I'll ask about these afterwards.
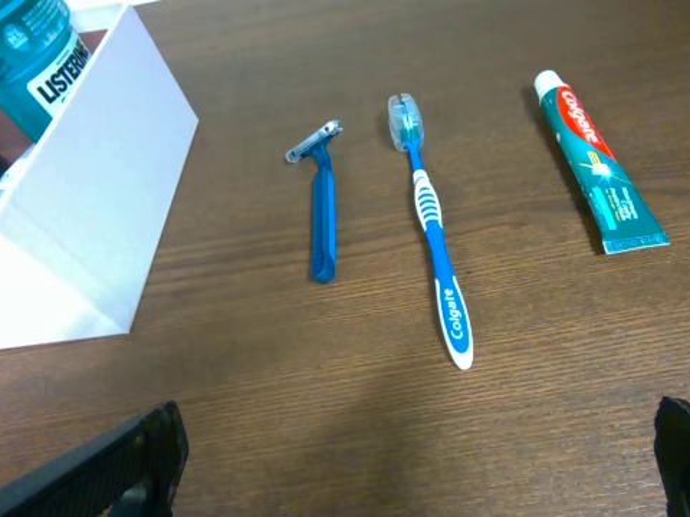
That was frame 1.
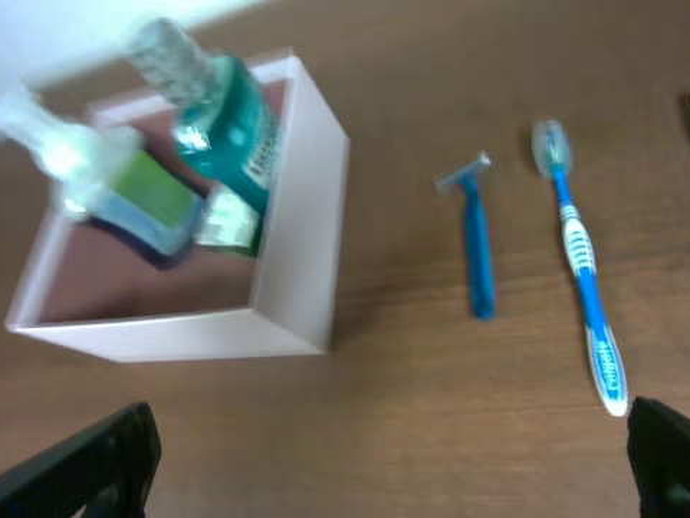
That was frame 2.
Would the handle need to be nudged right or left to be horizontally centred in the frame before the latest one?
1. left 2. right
1

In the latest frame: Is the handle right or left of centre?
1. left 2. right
2

